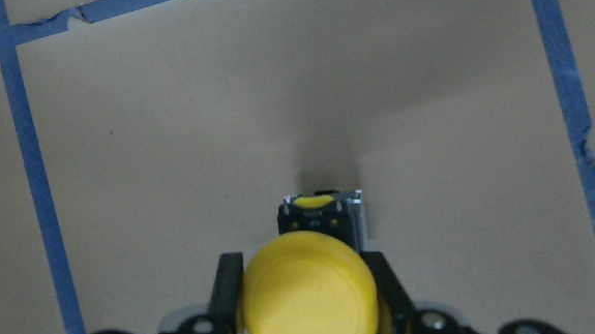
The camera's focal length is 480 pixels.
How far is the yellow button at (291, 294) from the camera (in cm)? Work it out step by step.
True size ≈ 3.7 cm
Edges: (243, 294), (376, 294)
Size in pixels = 376 - 243 = 133 px
Distance from the camera = focal length * true size / size in pixels = 480 * 3.7 / 133 = 13.4 cm
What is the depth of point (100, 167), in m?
0.23
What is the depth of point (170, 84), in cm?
22.4
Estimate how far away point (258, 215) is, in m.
0.22
